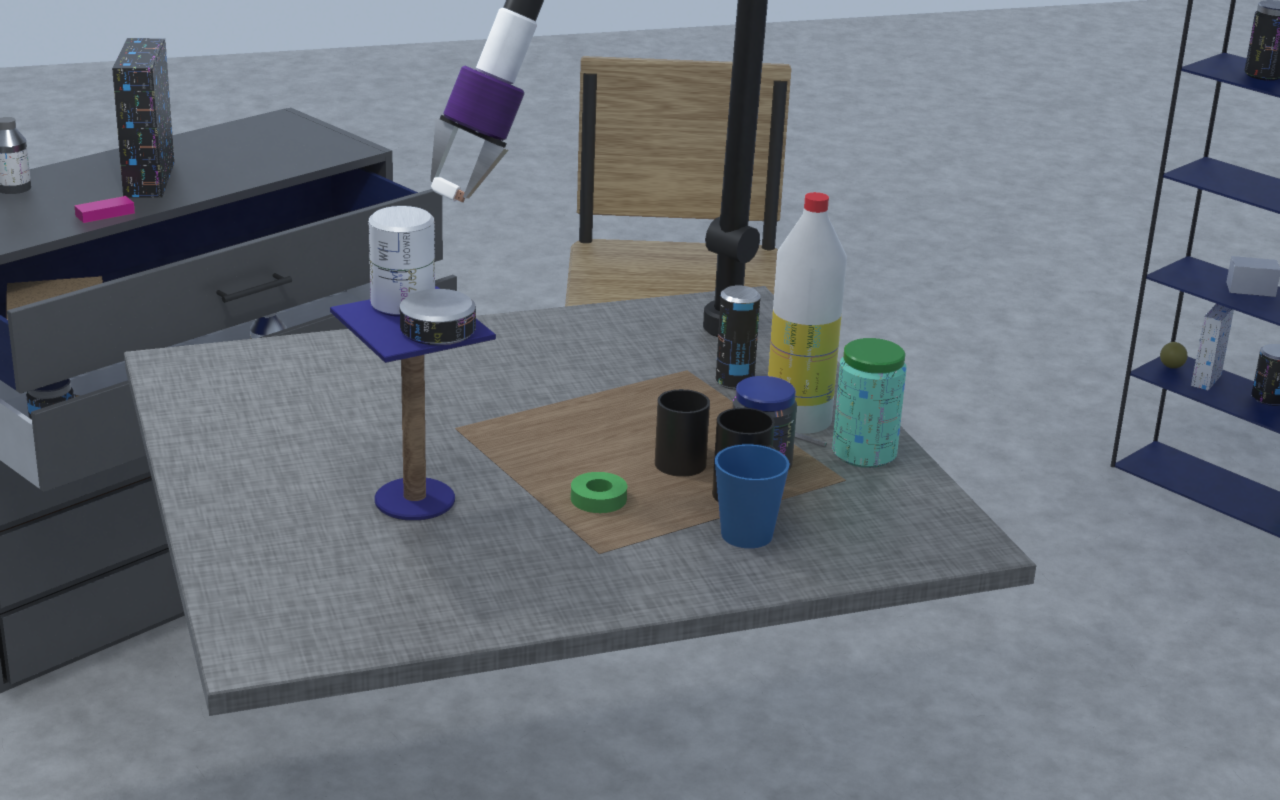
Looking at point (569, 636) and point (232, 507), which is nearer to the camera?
point (569, 636)

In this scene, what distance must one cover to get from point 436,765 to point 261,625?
118.1 cm

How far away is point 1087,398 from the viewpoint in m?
4.535

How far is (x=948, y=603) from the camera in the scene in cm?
372.1

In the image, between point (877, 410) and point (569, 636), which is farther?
point (877, 410)

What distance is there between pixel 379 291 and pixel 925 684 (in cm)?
161.0

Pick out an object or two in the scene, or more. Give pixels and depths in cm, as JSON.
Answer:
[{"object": "bottle", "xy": [809, 313], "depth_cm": 246.3}]

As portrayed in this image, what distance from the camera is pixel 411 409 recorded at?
89.53 inches

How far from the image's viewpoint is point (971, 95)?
6.563 m

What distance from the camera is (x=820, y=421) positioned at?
2.541 m

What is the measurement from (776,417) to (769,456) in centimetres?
10.3

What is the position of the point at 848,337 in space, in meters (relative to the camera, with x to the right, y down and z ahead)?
(0.510, -0.153, 4.787)

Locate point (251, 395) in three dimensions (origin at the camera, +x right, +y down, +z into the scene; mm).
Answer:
(-512, -6, 2577)

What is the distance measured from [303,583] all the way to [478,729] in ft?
3.922

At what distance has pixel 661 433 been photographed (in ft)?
7.907

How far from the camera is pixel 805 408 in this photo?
8.279 feet

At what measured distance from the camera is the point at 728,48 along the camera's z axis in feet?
22.782

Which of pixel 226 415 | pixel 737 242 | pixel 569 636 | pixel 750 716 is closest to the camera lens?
pixel 569 636
